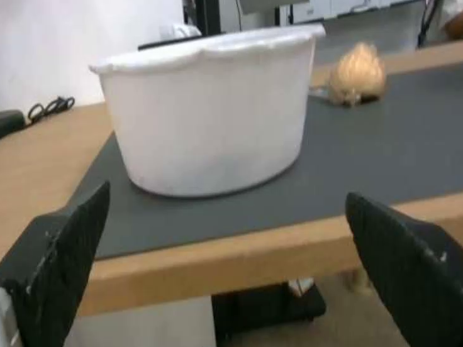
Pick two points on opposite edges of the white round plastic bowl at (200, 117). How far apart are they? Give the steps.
Actual span: about 19.0 cm
Endpoints: (113, 130), (307, 102)
Apparent span = sqrt((307 - 113)^2 + (130 - 102)^2) = 196 px
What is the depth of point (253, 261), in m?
0.246
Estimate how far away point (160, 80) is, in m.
0.245
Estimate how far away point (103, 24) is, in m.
0.787
